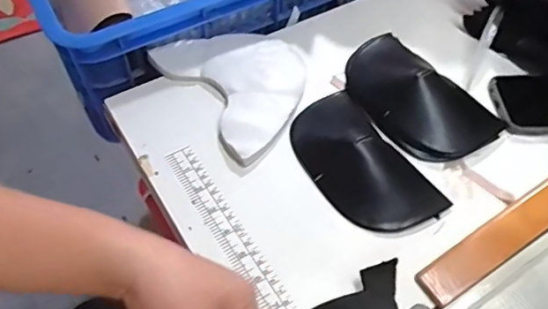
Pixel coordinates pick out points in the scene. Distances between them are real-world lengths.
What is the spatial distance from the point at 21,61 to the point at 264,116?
1.38 meters

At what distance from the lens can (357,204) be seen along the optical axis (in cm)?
46.3

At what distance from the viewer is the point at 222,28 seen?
1.975ft

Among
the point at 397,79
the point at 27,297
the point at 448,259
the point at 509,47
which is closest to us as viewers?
the point at 448,259

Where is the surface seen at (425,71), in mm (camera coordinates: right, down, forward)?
(148, -82, 510)

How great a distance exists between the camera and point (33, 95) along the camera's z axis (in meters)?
1.71

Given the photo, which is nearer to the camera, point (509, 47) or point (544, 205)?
point (544, 205)

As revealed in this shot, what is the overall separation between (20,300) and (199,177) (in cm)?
83.0

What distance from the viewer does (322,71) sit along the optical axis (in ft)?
1.86

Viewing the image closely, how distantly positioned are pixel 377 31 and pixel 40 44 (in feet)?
4.47

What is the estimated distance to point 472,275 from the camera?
0.42 metres

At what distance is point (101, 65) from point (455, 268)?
39.3 cm

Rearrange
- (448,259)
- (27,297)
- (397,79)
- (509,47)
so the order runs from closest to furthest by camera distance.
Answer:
(448,259) < (397,79) < (509,47) < (27,297)

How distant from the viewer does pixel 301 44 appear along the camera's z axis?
1.958 feet

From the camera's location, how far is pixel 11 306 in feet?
3.61

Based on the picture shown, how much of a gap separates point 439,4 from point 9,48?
1.42m

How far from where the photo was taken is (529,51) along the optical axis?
564 millimetres

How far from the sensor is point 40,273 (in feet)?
1.10

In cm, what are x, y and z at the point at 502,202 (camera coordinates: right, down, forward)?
(20.3, 4.3, 46.5)

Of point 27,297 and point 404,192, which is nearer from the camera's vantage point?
point 404,192

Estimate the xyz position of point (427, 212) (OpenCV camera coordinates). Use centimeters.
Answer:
(13.6, 5.1, 46.1)

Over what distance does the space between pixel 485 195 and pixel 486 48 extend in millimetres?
192

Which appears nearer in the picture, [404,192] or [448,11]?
[404,192]
